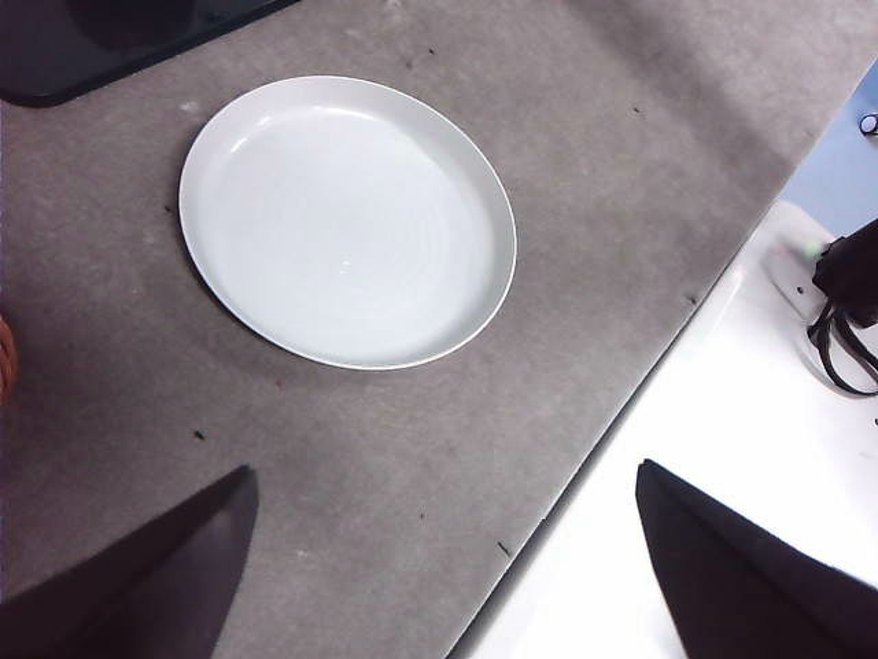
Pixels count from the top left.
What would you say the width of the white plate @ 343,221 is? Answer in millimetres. 187 millimeters wide.
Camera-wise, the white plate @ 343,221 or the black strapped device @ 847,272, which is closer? The nearer one is the white plate.
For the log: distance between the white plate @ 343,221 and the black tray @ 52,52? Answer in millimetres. About 177 millimeters, straight-line.
